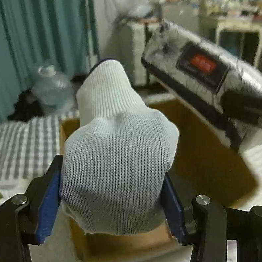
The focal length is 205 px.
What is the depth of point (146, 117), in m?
0.11
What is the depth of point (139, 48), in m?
1.68
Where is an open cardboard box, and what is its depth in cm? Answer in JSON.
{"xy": [211, 161], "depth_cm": 28.7}
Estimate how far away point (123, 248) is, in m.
0.24
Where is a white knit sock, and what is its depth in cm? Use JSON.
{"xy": [117, 167], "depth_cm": 9.0}
